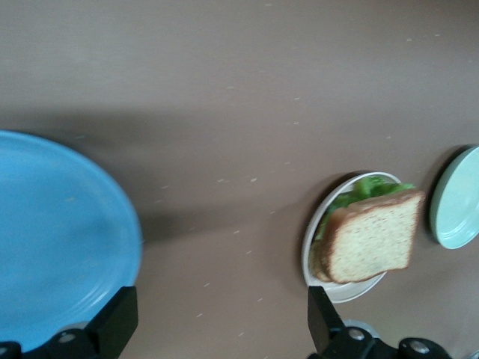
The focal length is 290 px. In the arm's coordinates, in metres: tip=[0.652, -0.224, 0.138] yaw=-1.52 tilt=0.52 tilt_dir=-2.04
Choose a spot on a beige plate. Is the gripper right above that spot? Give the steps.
Beige plate: pixel (305, 250)
Where the gripper would land: (165, 202)
Gap right in the image ≈ 0.165 m
Gap up in the image ≈ -0.095 m
Image right, in the arm's axes = (cos(yaw), sin(yaw)) = (cos(-1.52), sin(-1.52)) = (0.051, -0.999)
Image up, in the arm's axes = (-sin(yaw), cos(yaw)) = (0.999, 0.051)
Move = gap right × image right + gap up × image up = 0.165 × (0.051, -0.999) + (-0.095) × (0.999, 0.051) = (-0.086, -0.170) m
Target = tip + move = (0.652, -0.224) + (-0.086, -0.170) = (0.566, -0.394) m
Length of the move = √((-0.086)² + (-0.170)²) = 0.191 m
Lined up (within 0.02 m)? 0.191 ≥ 0.02, so no
